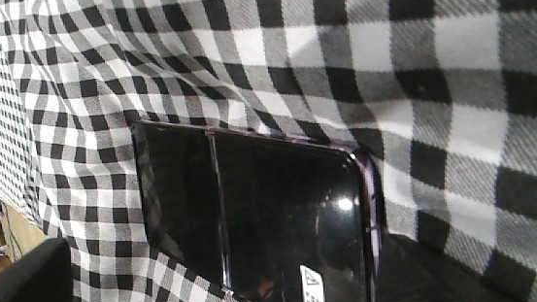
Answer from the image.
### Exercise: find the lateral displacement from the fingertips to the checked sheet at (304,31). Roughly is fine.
2cm right, roughly.

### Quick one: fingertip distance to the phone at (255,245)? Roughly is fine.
That's about 6cm.

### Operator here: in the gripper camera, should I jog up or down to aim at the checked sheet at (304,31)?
I'd say up.

